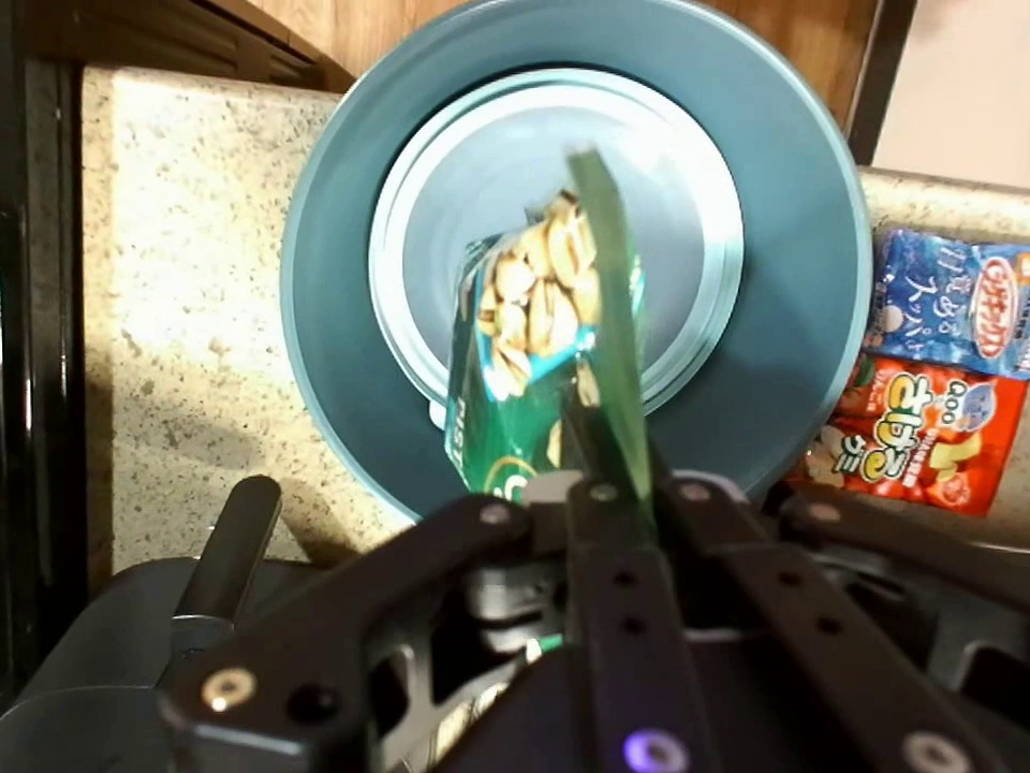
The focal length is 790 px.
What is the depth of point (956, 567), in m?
0.108
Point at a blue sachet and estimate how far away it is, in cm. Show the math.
Pixel: (965, 296)
Edge pixels: (956, 365), (978, 243)
Apparent span = √((978 − 956)² + (365 − 243)²) = 124 px
True span ≈ 8.0 cm
Depth = focal length × true span / apparent span = 790 × 8.0 / 124 = 51.0 cm
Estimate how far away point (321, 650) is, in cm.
9.2
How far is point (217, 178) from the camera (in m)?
0.495
